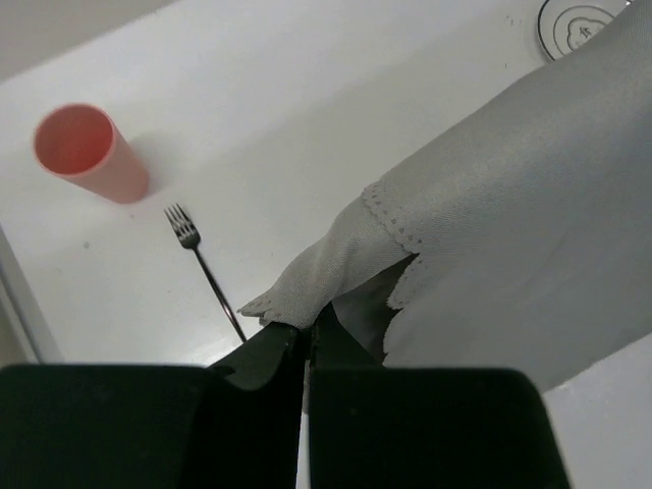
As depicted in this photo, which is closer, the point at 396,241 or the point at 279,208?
the point at 396,241

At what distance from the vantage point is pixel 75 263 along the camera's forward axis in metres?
0.517

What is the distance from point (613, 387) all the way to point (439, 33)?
561mm

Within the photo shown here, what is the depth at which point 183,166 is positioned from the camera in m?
0.553

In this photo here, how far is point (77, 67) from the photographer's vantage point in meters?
0.580

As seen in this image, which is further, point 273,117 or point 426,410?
point 273,117

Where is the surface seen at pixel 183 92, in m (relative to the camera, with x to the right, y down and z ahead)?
(-0.207, -0.227, 0.578)

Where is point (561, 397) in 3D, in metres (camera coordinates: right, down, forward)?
(0.300, 0.190, 0.503)

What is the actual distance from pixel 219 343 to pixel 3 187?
364 millimetres

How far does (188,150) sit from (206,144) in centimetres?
2.5

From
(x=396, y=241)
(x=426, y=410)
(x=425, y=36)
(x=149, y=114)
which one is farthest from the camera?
(x=425, y=36)

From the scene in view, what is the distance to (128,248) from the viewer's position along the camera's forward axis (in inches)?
20.67

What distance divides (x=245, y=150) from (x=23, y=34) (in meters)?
0.331

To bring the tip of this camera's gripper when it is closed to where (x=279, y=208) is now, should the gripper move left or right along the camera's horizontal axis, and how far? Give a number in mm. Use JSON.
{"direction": "left", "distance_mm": 57}

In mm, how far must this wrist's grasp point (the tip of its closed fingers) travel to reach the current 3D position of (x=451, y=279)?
57

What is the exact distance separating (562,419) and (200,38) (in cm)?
72.9

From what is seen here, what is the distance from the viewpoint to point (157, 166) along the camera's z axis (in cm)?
55.1

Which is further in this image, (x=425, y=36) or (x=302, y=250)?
(x=425, y=36)

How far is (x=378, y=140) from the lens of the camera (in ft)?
1.872

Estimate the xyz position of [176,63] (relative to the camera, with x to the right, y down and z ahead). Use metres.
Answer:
(-0.221, -0.273, 0.588)

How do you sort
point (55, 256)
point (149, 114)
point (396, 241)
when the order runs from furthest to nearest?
1. point (149, 114)
2. point (55, 256)
3. point (396, 241)

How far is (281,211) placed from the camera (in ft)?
1.789

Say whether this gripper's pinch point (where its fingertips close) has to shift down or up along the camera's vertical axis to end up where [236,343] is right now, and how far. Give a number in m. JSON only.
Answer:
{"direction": "down", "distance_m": 0.104}

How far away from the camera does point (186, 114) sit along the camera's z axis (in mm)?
570

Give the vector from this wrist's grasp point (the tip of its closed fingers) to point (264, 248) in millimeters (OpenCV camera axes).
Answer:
(-76, -17, 384)

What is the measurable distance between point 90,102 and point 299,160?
1.026ft

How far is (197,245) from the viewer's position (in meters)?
0.529
